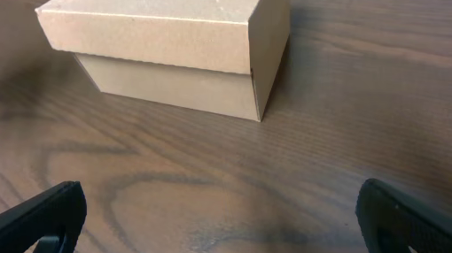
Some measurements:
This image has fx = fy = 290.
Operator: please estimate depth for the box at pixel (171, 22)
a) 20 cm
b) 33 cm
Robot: a) 20 cm
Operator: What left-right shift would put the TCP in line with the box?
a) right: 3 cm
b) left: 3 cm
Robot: b) left: 3 cm
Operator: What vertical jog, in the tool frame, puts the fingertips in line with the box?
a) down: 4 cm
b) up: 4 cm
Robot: b) up: 4 cm
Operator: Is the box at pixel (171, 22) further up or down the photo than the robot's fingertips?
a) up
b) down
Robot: a) up
